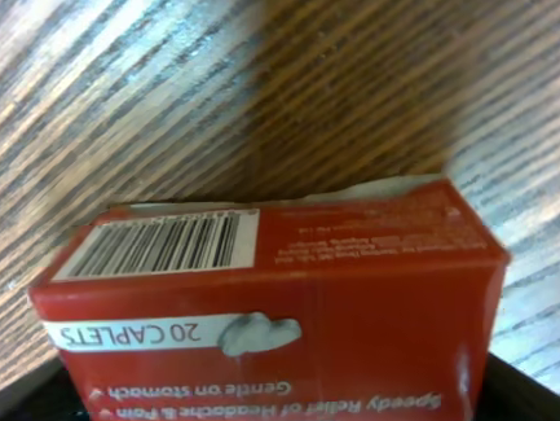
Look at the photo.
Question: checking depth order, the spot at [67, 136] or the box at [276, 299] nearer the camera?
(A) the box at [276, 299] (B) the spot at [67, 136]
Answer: A

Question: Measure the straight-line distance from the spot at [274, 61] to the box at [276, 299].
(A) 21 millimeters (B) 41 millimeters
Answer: B

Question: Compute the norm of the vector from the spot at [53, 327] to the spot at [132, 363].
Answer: 13 millimeters

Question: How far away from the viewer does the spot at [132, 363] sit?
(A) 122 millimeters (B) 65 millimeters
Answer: B

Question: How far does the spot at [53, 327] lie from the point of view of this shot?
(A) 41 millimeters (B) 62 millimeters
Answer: B

